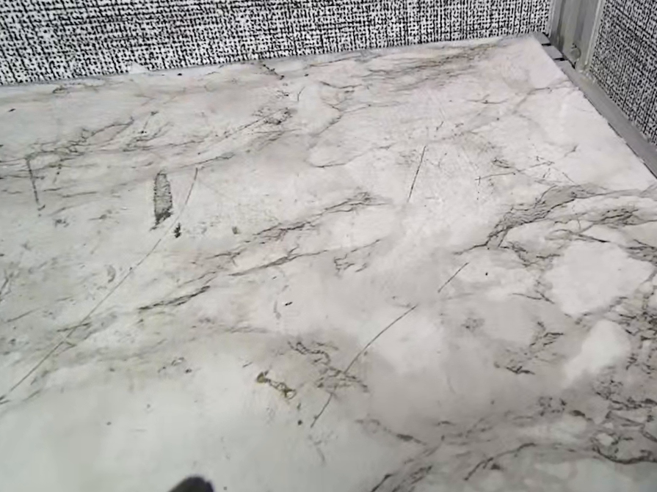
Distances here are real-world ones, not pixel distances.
measured distance pixel (247, 86) to pixel (387, 350) ... 10 in.
distant one of pixel (247, 86), pixel (652, 371) ... Pixel (247, 86).
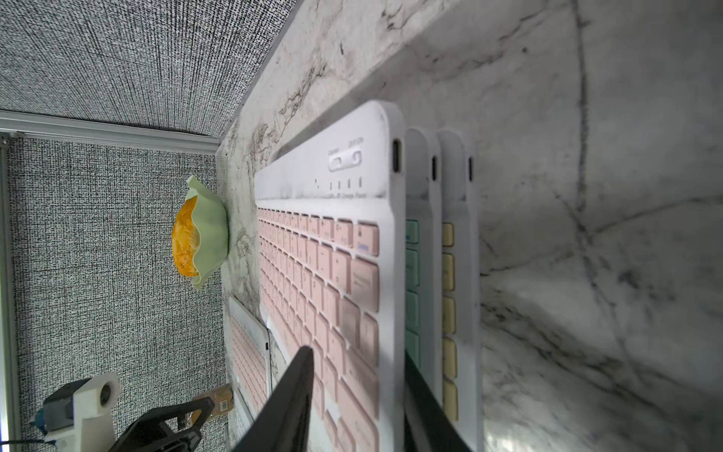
measured distance pixel (192, 202) to pixel (108, 61) ... 9 in.
distant one of pixel (192, 202), pixel (136, 73) ... Pixel (192, 202).
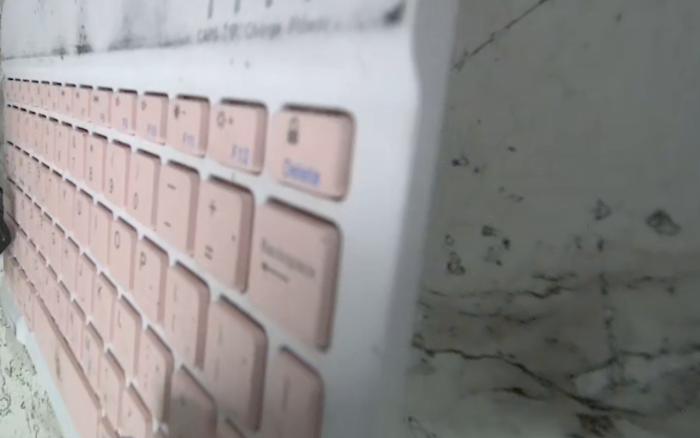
measured distance pixel (675, 195) to pixel (435, 320) ... 2 in.
distant one of pixel (677, 118), pixel (435, 320) ... Pixel (435, 320).
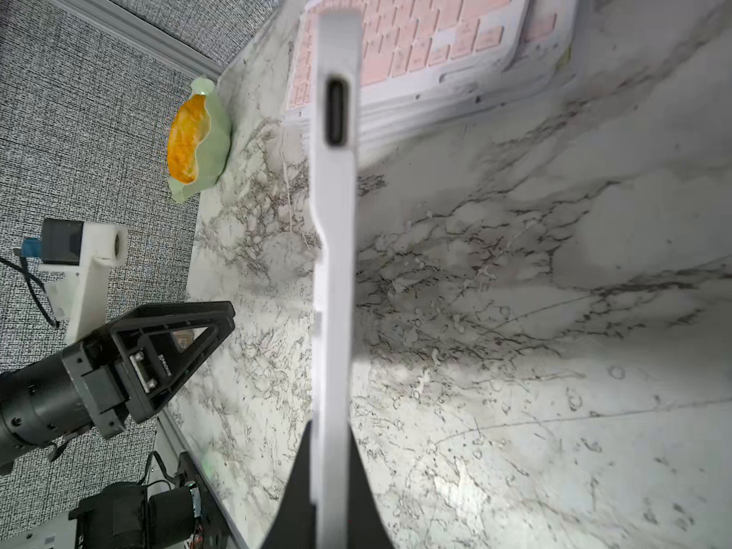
measured distance pixel (0, 528) to pixel (150, 282) ... 19 in.
distant one of pixel (0, 528), pixel (121, 405) ... Pixel (0, 528).
